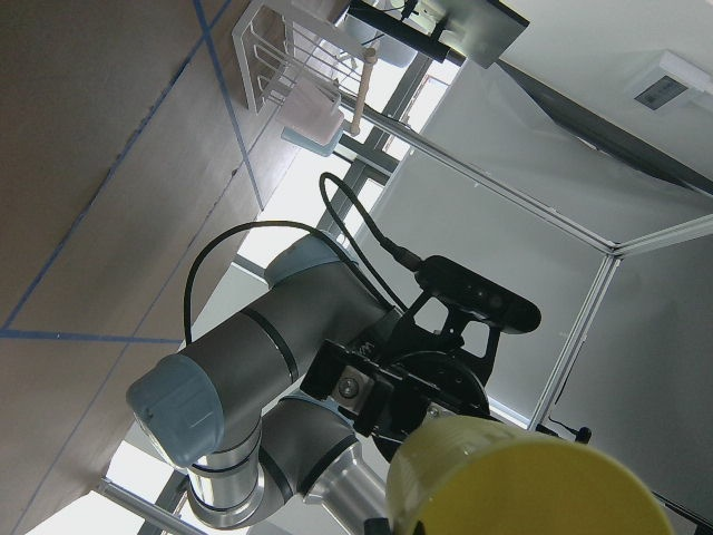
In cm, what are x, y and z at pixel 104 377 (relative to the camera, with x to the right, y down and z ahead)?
(-43.6, 18.4, 89.3)

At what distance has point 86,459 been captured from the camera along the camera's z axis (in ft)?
3.462

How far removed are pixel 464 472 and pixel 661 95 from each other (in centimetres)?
286.9

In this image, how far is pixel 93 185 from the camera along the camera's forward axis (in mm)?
548

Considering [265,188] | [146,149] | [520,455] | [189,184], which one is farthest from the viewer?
[265,188]

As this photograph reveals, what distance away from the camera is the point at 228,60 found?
0.697 m

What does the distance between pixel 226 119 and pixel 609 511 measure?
29.60 inches

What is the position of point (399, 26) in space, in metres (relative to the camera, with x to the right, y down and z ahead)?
(0.098, -0.569, 1.206)

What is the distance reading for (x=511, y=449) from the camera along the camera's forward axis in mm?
198

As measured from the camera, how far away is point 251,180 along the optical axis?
112.3cm

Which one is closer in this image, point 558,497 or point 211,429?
point 558,497

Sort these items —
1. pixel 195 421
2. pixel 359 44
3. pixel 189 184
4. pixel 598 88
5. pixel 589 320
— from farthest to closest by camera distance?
pixel 598 88 > pixel 589 320 > pixel 189 184 > pixel 359 44 > pixel 195 421

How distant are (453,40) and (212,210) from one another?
0.765 metres

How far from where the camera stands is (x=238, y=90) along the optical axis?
788 mm

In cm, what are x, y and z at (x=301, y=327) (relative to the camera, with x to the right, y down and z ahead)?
(-4.8, 4.9, 44.6)

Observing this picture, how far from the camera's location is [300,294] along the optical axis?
1.529 feet

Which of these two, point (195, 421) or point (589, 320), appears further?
point (589, 320)

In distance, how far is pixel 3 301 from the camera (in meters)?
0.505

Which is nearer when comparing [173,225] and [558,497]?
[558,497]

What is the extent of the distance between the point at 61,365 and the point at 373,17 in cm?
97.9

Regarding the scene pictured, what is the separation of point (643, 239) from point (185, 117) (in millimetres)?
1157

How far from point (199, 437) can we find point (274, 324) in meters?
0.105

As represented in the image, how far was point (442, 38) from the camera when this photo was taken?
135.6cm
